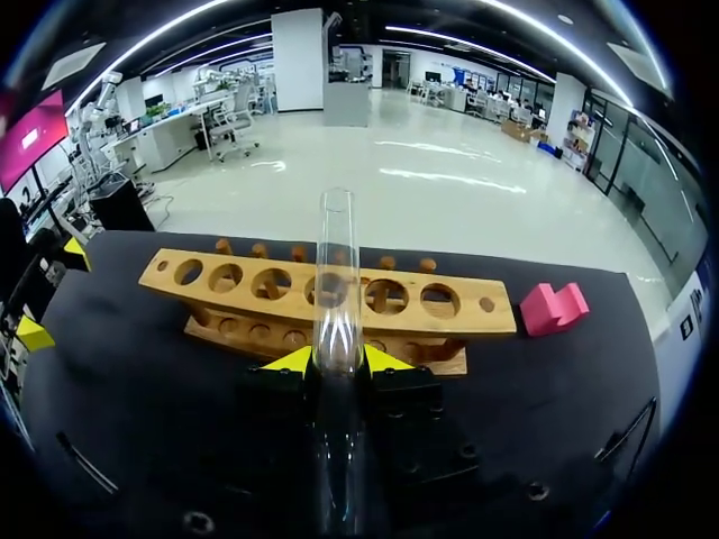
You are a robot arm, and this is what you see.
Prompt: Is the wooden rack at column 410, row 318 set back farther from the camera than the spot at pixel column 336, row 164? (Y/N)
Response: N

